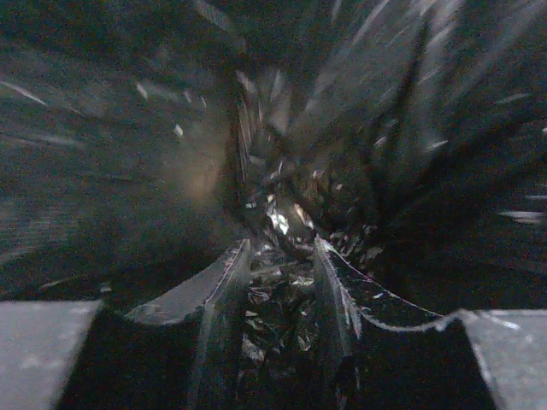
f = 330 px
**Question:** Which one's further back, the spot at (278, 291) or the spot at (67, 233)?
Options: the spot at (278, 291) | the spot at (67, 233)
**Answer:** the spot at (278, 291)

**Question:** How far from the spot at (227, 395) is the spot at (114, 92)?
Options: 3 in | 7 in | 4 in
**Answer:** 4 in

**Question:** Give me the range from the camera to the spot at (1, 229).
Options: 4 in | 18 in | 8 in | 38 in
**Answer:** 4 in

